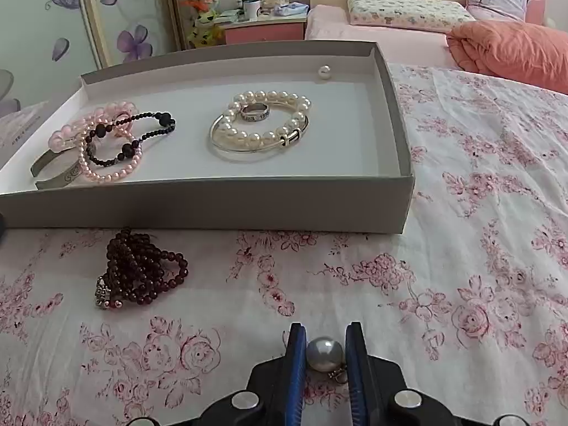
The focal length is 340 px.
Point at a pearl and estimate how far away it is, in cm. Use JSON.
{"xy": [322, 353], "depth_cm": 12.0}
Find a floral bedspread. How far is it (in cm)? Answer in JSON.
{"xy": [565, 280], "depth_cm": 14.5}
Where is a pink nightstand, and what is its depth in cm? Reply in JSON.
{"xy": [270, 27], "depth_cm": 154.2}
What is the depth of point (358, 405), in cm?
8.1
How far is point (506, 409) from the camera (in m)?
0.108
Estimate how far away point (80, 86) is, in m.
0.280
